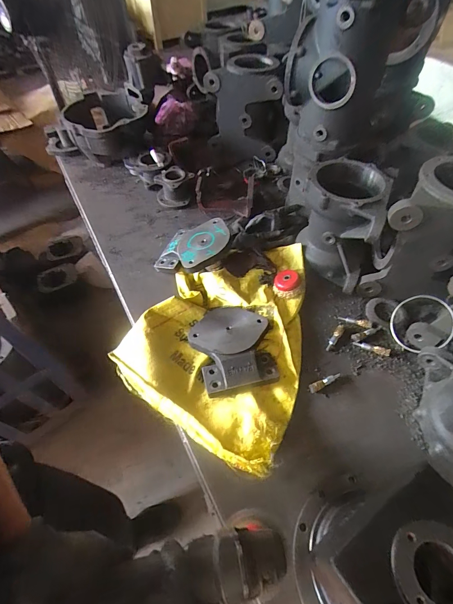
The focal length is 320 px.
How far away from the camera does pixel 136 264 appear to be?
0.825 m

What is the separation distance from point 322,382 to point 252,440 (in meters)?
0.183

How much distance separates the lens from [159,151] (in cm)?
100.9

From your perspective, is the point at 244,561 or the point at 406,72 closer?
the point at 244,561

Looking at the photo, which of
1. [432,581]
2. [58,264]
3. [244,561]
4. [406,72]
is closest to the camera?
[244,561]

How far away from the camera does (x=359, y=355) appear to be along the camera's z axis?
0.659 meters

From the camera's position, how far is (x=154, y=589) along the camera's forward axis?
31.8 centimetres

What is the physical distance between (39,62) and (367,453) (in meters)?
2.316

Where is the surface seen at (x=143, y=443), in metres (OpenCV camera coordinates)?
(-0.313, 0.531, 1.194)

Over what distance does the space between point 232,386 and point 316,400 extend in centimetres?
16.2

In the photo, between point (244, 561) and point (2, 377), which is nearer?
point (244, 561)

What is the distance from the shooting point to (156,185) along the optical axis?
975mm

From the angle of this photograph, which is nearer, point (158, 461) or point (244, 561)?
point (244, 561)

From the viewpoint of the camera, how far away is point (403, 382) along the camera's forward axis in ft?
2.039

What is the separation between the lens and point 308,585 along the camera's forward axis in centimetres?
44.2

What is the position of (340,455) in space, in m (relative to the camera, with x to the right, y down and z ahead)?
(0.194, 0.262, 0.543)

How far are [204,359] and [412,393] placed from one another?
1.334 ft

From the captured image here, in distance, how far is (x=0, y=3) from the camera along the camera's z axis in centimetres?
156.1

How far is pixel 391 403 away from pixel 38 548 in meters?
0.578

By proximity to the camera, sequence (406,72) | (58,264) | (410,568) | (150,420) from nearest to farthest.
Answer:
1. (410,568)
2. (406,72)
3. (150,420)
4. (58,264)

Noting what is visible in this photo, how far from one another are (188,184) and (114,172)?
1.052 ft

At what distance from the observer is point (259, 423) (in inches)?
21.83

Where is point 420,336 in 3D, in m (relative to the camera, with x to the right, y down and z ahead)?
(0.388, 0.068, 0.637)
